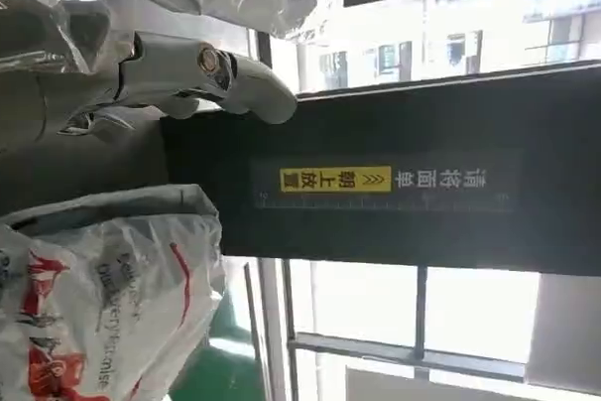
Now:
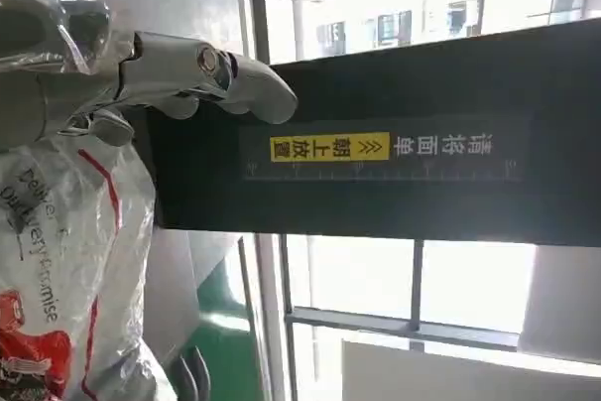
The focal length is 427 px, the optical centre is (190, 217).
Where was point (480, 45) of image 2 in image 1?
[472, 90]
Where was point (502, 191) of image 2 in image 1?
[497, 221]
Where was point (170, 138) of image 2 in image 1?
[184, 167]
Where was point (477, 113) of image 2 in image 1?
[472, 150]
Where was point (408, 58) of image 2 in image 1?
[406, 96]
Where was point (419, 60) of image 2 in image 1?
[416, 99]
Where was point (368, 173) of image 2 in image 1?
[372, 203]
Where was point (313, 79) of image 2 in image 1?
[320, 116]
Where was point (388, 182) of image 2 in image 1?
[390, 211]
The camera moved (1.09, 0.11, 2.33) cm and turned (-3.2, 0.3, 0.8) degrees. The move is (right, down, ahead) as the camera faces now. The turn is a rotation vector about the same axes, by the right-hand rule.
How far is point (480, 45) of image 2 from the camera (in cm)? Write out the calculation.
Match in image 1: (472, 90)
Lens distortion: small
With the camera's turn undone = (472, 90) rotated by (3.2, -0.3, -0.8) degrees = (472, 60)
Disparity in y = 60 - 45 = 15 px
Pixels from centre = 60 - 217 = -157 px
Depth = (focal length × move down - pixels from centre × move ahead) / disparity = (427 × 0.11 - (-157) × 2.33) / 15 = (46.97 - (-365.81)) / 15 = 412.78 / 15 = 27.5 cm
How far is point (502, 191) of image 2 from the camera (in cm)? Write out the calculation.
Match in image 1: (497, 221)
Lens distortion: small
With the camera's turn undone = (497, 221) rotated by (3.2, -0.3, -0.8) degrees = (494, 193)
Disparity in x = 494 - 502 = -8 px, too small to triangulate
Estimated depth ≈ 30.8 cm
